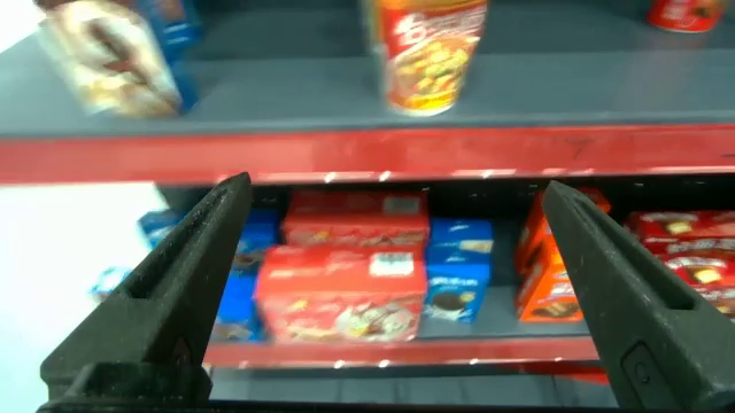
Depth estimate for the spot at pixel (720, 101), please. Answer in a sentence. Along the camera's viewing axis, the spot at pixel (720, 101) is 33.5 centimeters out.
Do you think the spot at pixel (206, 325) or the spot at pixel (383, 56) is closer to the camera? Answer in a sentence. The nearer to the camera, of the spot at pixel (206, 325) and the spot at pixel (383, 56), is the spot at pixel (206, 325).
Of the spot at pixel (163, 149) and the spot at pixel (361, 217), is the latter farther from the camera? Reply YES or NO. YES
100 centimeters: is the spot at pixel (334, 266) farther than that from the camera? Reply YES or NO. NO
